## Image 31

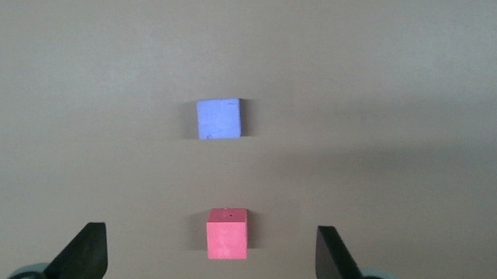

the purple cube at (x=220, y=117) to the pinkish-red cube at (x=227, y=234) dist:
17.9 cm
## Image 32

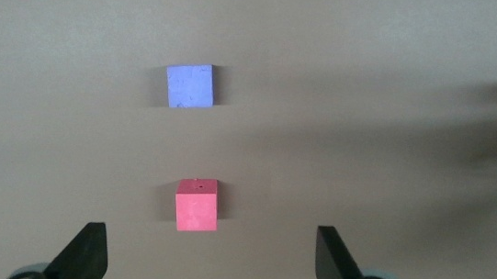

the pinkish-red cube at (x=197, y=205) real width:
6.1 cm
